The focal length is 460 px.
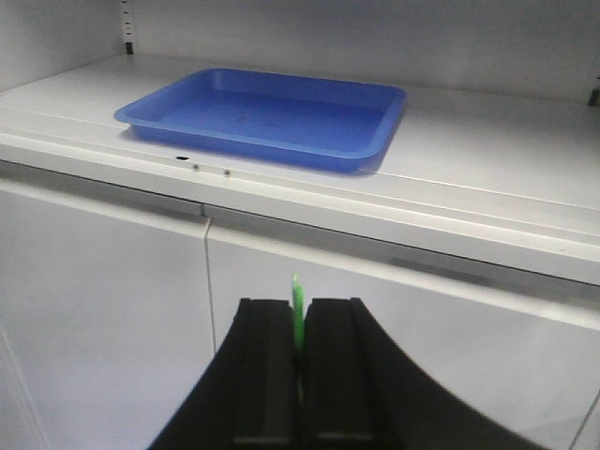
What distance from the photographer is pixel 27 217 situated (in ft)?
2.096

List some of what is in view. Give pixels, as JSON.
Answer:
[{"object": "green spoon", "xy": [295, 292]}]

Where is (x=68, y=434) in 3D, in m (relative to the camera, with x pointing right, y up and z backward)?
(-0.440, -0.431, -0.891)

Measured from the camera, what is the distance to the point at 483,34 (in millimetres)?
726

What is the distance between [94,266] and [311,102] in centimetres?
38.6

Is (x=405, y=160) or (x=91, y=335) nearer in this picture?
(x=405, y=160)

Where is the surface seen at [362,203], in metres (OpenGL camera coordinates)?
(0.062, 0.005, -0.452)

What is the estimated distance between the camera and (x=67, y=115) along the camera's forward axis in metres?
0.649

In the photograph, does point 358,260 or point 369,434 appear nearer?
point 369,434

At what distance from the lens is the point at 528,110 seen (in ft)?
2.250

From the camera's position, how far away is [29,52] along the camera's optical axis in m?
0.767

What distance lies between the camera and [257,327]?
104 millimetres

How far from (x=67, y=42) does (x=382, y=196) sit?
27.01 inches

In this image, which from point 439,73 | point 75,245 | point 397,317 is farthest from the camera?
point 439,73

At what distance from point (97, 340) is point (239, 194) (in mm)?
397

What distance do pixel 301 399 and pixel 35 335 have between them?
2.748ft

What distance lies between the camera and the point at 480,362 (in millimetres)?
453

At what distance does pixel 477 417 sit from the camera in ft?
0.227
